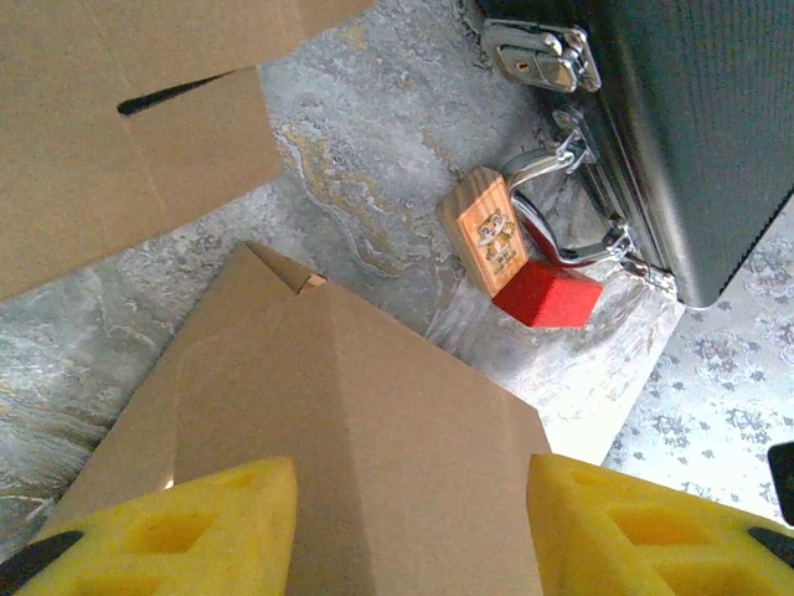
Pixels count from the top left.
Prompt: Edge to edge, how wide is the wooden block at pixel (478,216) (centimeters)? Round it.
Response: 3 cm

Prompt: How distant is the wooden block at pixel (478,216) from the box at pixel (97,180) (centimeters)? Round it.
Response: 14 cm

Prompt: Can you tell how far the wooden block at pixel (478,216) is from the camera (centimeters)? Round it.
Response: 21 cm

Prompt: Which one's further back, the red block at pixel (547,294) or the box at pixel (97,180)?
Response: The red block

